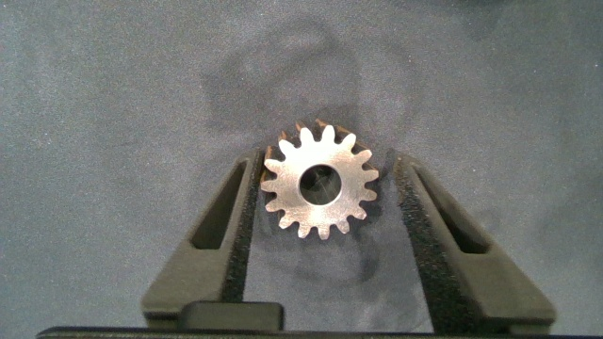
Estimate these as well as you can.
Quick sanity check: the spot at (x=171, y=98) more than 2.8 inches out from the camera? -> yes
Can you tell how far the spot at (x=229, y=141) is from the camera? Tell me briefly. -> The camera is 4.9 inches from the spot at (x=229, y=141).
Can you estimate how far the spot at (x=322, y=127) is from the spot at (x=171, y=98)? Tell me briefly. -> Close to 2.4 inches.
